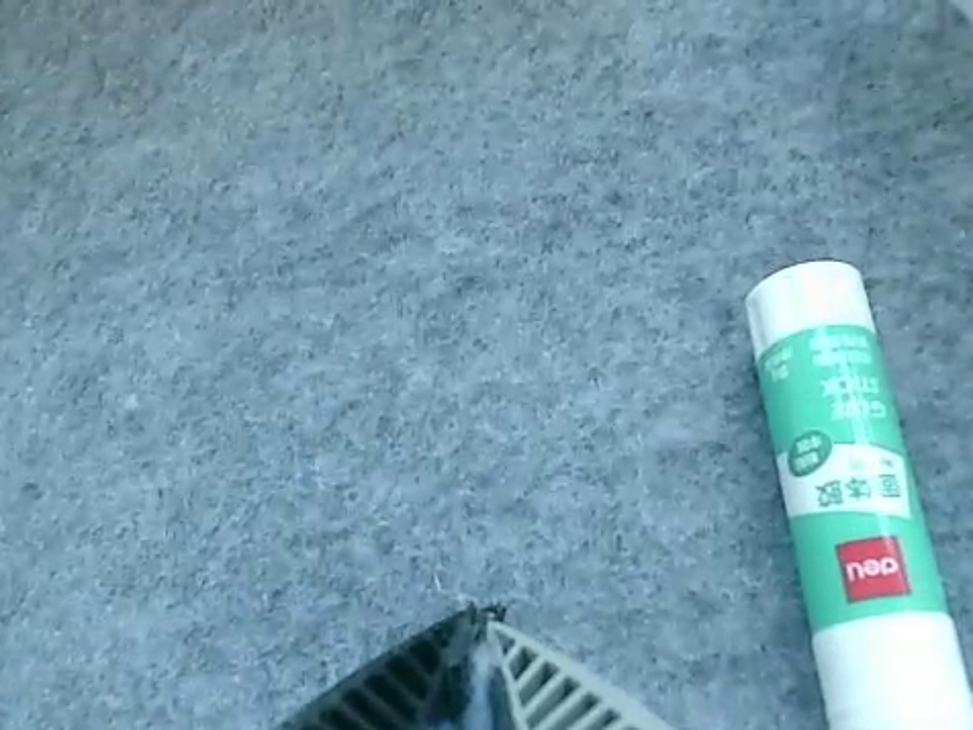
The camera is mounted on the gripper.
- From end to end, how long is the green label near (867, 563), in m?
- That's around 0.045 meters.
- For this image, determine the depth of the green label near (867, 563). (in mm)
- Approximately 133 millimeters.
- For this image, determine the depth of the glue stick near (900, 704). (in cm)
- It's roughly 12.7 centimeters from the lens.
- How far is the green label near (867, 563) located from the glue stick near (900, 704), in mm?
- It comes to 20 millimeters.
